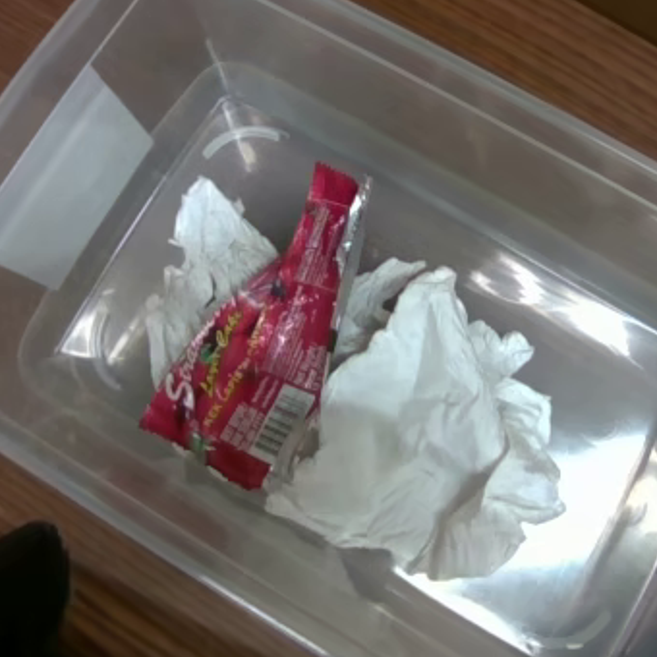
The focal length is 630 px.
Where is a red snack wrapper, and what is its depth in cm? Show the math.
Position in the image: (236, 400)
Edge pixels: (203, 457), (364, 194)
Span in pixels = √((364 − 203)² + (457 − 194)²) = 308 px
True span ≈ 12.9 cm
Distance from the camera = focal length × true span ÷ span in pixels = 630 × 12.9 ÷ 308 = 26.4 cm
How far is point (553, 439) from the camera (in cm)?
29.5
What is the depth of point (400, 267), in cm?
28.6
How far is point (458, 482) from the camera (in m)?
0.269
